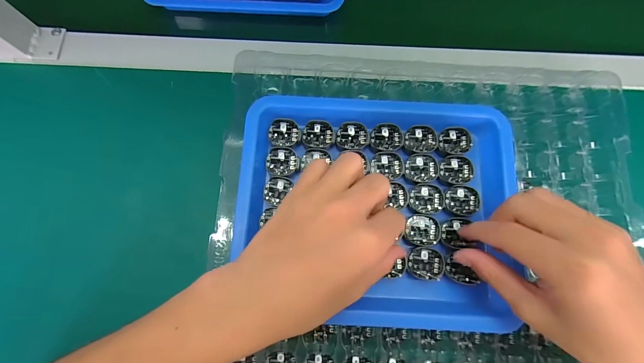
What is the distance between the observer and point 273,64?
0.292m

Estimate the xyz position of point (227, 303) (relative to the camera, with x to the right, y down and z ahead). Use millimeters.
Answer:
(-49, 64, 154)

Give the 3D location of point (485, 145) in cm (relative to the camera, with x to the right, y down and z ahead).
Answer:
(14.2, -3.1, 25.7)

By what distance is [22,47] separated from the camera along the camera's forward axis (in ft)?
1.017

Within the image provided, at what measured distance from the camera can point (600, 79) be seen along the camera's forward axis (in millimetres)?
284

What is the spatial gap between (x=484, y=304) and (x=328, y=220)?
15.0 centimetres

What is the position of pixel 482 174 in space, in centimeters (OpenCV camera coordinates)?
(13.9, -0.6, 25.6)

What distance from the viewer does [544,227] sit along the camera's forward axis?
0.581 feet

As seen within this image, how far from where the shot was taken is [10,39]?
0.298 meters

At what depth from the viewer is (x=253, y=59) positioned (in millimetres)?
287

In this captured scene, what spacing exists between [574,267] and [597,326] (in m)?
0.033

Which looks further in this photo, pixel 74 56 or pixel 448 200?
pixel 74 56

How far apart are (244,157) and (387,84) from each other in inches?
6.70

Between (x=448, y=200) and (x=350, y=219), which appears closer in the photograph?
(x=350, y=219)

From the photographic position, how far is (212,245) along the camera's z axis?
244mm

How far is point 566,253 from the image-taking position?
0.156 m

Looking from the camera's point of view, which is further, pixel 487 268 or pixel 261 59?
pixel 261 59

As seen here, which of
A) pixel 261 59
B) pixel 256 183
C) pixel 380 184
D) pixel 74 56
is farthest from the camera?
pixel 74 56

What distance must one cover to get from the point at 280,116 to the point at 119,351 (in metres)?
0.194

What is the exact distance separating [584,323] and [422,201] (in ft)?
0.395

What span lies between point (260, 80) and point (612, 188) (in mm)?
351

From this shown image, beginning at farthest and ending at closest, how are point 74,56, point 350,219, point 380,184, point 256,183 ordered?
1. point 74,56
2. point 256,183
3. point 380,184
4. point 350,219

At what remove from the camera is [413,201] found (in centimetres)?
24.6
